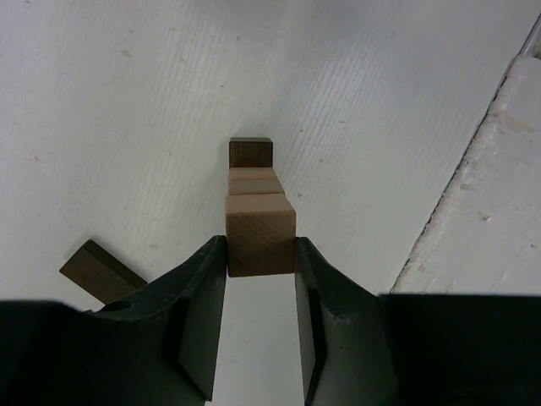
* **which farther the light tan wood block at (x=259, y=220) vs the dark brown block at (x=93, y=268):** the dark brown block
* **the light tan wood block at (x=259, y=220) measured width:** 2.9 centimetres
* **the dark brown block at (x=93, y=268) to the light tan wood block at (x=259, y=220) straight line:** 18.2 centimetres
